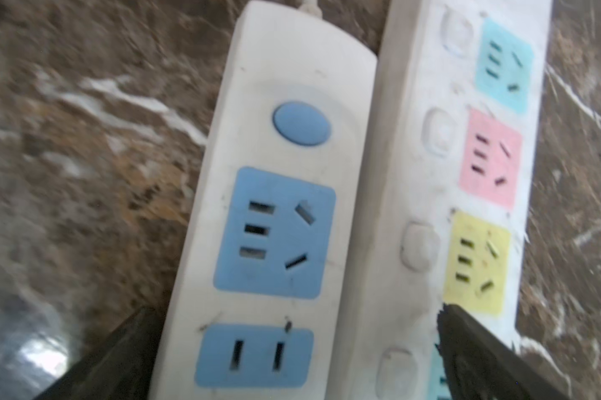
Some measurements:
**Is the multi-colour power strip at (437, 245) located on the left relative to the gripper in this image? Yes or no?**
No.

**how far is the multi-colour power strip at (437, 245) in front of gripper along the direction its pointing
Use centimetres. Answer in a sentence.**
To be level with the multi-colour power strip at (437, 245), the gripper must still advance 2.1 centimetres.

